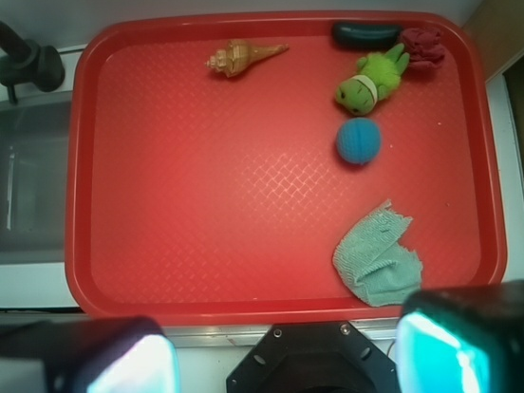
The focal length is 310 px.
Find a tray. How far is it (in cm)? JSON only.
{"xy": [190, 232], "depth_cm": 28.8}
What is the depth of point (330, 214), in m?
0.293
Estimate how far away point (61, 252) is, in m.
0.292
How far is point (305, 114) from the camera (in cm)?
29.6
